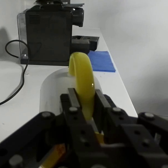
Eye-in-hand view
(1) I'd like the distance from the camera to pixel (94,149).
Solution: approximately 8.6 centimeters
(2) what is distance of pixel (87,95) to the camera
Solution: approximately 15.8 centimeters
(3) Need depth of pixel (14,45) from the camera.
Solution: approximately 82.1 centimeters
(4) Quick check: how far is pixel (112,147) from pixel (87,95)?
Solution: approximately 6.3 centimeters
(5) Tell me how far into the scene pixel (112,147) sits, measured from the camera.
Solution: approximately 10.0 centimeters
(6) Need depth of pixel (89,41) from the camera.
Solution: approximately 95.4 centimeters
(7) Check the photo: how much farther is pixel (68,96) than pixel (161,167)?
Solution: approximately 7.3 centimeters
